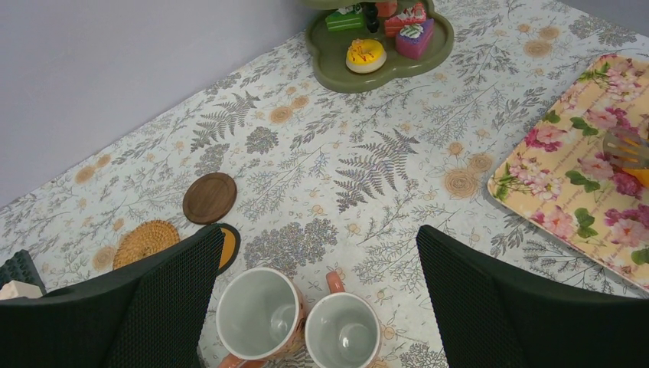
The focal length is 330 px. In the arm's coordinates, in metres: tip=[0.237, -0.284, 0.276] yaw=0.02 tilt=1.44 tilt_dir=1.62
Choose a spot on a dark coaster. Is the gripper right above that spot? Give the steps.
Dark coaster: at (210, 195)
Going straight down, the gripper lands at: (366, 316)
Offset right in the image ≈ -0.234 m
Offset up in the image ≈ 0.198 m
Image right, in the arm's axes = (cos(yaw), sin(yaw)) = (cos(0.02), sin(0.02)) = (1.000, 0.020)
Image up, in the arm's axes = (-sin(yaw), cos(yaw)) = (-0.020, 1.000)
Move = offset right · image right + offset up · image up = -0.234 · (1.000, 0.020) + 0.198 · (-0.020, 1.000) = (-0.238, 0.193) m
Target = tip + move = (0.237, -0.284) + (-0.238, 0.193) = (-0.001, -0.091) m
Length of the move = √((-0.238)² + 0.193²) = 0.306 m
Lined up (within 0.02 m)? 0.306 ≥ 0.02, so no
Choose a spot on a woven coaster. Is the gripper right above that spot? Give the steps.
Woven coaster: at (154, 235)
Going straight down, the gripper lands at: (366, 316)
Offset right in the image ≈ -0.317 m
Offset up in the image ≈ 0.139 m
Image right, in the arm's axes = (cos(yaw), sin(yaw)) = (cos(0.02), sin(0.02)) = (1.000, 0.020)
Image up, in the arm's axes = (-sin(yaw), cos(yaw)) = (-0.020, 1.000)
Move = offset right · image right + offset up · image up = -0.317 · (1.000, 0.020) + 0.139 · (-0.020, 1.000) = (-0.320, 0.133) m
Target = tip + move = (0.237, -0.284) + (-0.320, 0.133) = (-0.083, -0.151) m
Length of the move = √((-0.320)² + 0.133²) = 0.347 m
Lined up (within 0.02 m)? 0.347 ≥ 0.02, so no
